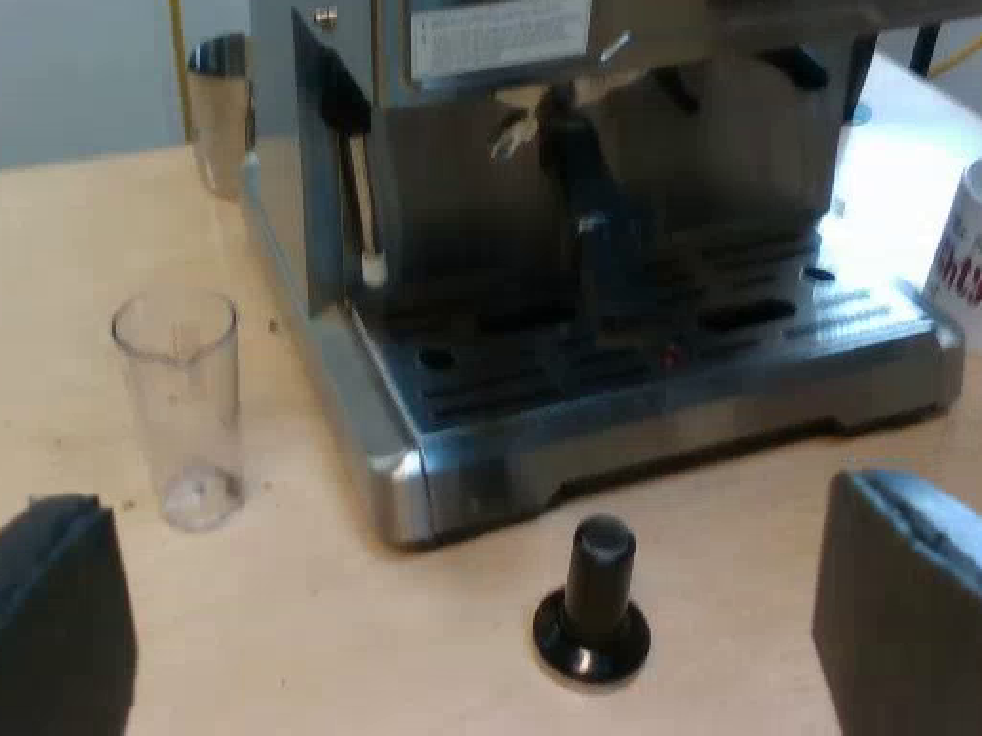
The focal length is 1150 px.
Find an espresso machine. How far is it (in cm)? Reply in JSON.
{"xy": [619, 109], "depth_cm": 58.3}
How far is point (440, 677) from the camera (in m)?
0.482
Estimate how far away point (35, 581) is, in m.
0.096
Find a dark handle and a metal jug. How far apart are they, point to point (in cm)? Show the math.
Dark handle: at (600, 232), depth ≈ 40.4 cm
Metal jug: at (219, 109), depth ≈ 74.2 cm
Difference across the image ≈ 22.3 cm
Depth difference = 74.2 - 40.4 = 33.8 cm
Total distance = sqrt(difference across the image^2 + depth difference^2) = sqrt(22.3^2 + 33.8^2) = 40.5 cm
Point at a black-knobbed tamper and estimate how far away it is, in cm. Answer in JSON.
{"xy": [594, 600], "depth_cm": 46.2}
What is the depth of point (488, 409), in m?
0.534
